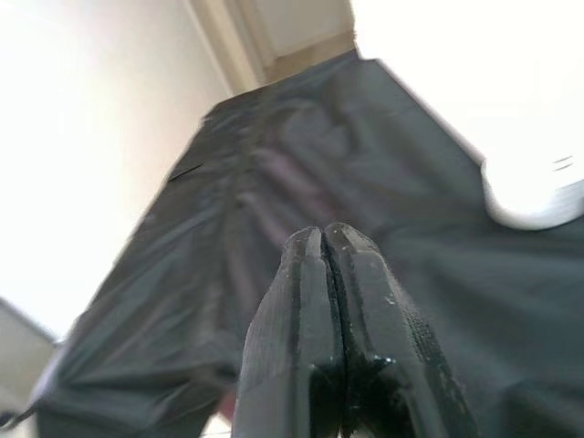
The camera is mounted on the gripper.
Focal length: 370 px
[request] whats closer to the camera the surface at column 343, row 335 or the surface at column 544, row 209
[A] the surface at column 343, row 335
[B] the surface at column 544, row 209
[reply] A
[request] Estimate the distance that separates the surface at column 556, row 184 and the surface at column 380, row 323.
[A] 0.124 meters
[B] 0.038 meters
[C] 0.068 meters
[D] 0.225 meters
[reply] D
[request] I want to know how far the surface at column 340, row 375 is from the camera.
[A] 0.029 meters
[B] 0.060 meters
[reply] B
[request] Which one's further back, the surface at column 380, row 323 or the surface at column 556, row 184?
[A] the surface at column 556, row 184
[B] the surface at column 380, row 323
[reply] A
[request] What's the camera's distance to the surface at column 338, row 303?
[A] 0.135 meters
[B] 0.543 meters
[C] 0.271 meters
[D] 0.067 meters
[reply] D
[request] Give me the depth of the surface at column 271, row 328.
[A] 0.123 meters
[B] 0.064 meters
[reply] B
[request] Using depth, how far is the surface at column 343, row 335 from the surface at column 338, row 303? [meters]
[reply] 0.007 meters
